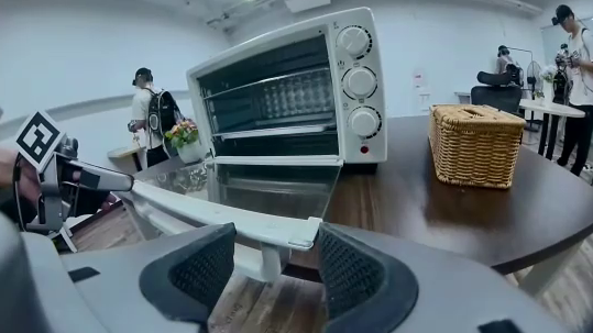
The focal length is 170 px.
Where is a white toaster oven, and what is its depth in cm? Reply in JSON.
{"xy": [297, 95], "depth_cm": 52.3}
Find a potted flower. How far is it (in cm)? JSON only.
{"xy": [183, 135], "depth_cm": 49.6}
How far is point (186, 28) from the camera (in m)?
2.67
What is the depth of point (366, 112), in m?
0.23
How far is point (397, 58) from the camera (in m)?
2.66
